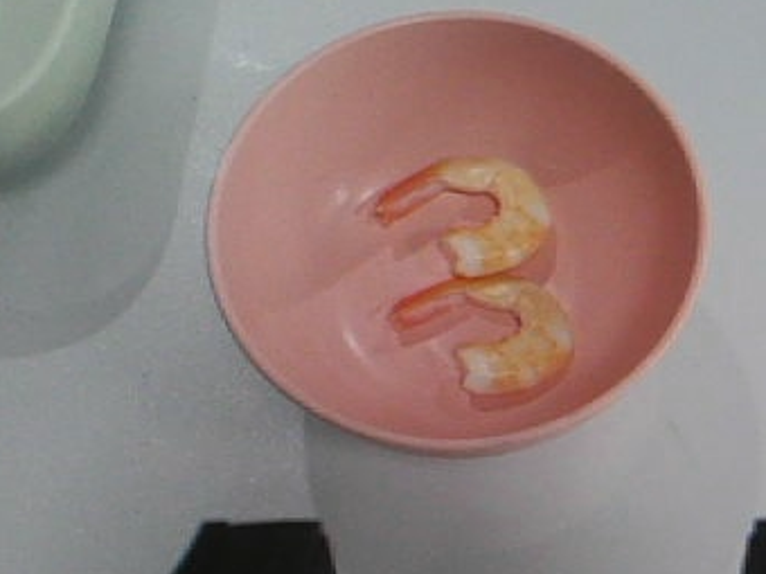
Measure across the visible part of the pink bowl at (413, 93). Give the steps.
Real size ≈ 13.3 cm
Edge pixels: (208, 234), (704, 234)
Apparent size = 704 - 208 = 496 px
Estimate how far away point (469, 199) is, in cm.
35.6
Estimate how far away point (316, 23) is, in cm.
39.8
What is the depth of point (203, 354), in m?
0.347
